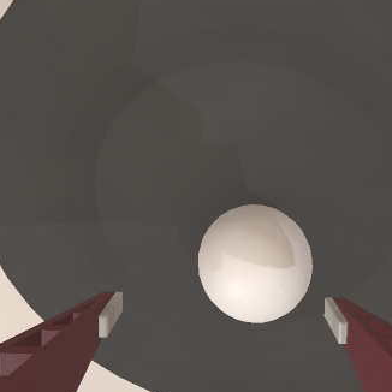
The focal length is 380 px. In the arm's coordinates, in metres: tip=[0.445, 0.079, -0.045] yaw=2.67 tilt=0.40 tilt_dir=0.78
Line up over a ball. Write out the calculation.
Ball: pixel (255, 263)
Where the gripper would land: (235, 239)
Gap right in the picture ~ 0.009 m
Gap up in the picture ~ -0.004 m
Picture right, in the arm's axes = (cos(yaw), sin(yaw)) = (cos(2.67), sin(2.67)) = (-0.891, 0.454)
Picture up, in the arm's axes = (-sin(yaw), cos(yaw)) = (-0.454, -0.891)
Move = gap right * picture right + gap up * picture up = 0.009 * (-0.891, 0.454) + (-0.004) * (-0.454, -0.891) = (-0.006, 0.008) m
Target = tip + move = (0.445, 0.079) + (-0.006, 0.008) = (0.439, 0.087) m
Distance to move = sqrt((-0.006)**2 + 0.008**2) = 0.010 m
Lined up already (within 0.02 m)? 0.010 < 0.02, so yes
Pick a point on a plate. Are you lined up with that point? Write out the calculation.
Plate: pixel (282, 111)
Where the gripper would land: (235, 239)
Gap right in the picture ~ 0.014 m
Gap up in the picture ~ 0.040 m
Picture right, in the arm's axes = (cos(yaw), sin(yaw)) = (cos(2.67), sin(2.67)) = (-0.891, 0.454)
Picture up, in the arm's axes = (-sin(yaw), cos(yaw)) = (-0.454, -0.891)
Move = gap right * picture right + gap up * picture up = 0.014 * (-0.891, 0.454) + 0.040 * (-0.454, -0.891) = (-0.031, -0.029) m
Target = tip + move = (0.445, 0.079) + (-0.031, -0.029) = (0.414, 0.050) m
Distance to move = sqrt((-0.031)**2 + (-0.029)**2) = 0.042 m
Lined up (within 0.02 m)? 0.042 >= 0.02, so no
